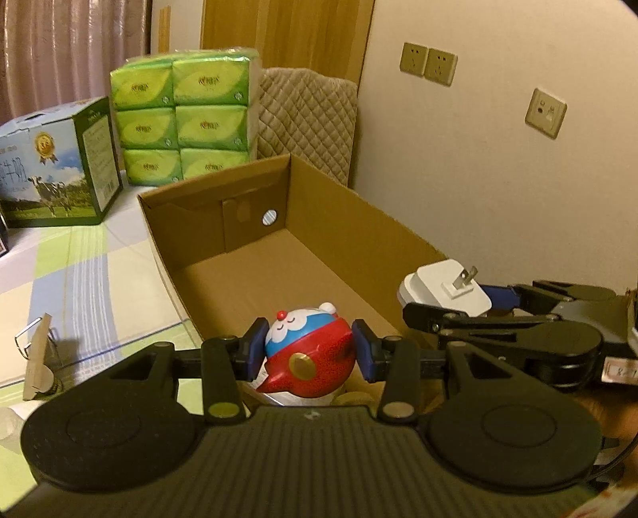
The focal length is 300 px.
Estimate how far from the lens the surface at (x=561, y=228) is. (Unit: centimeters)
48.9 cm.
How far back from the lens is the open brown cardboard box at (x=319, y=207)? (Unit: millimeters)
380 mm.
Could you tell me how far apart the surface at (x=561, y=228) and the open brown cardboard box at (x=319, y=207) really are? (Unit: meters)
0.560 m.
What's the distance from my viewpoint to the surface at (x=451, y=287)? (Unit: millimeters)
193 mm.
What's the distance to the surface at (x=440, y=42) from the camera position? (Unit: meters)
0.556 m.
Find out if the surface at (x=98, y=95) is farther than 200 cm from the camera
Nope.
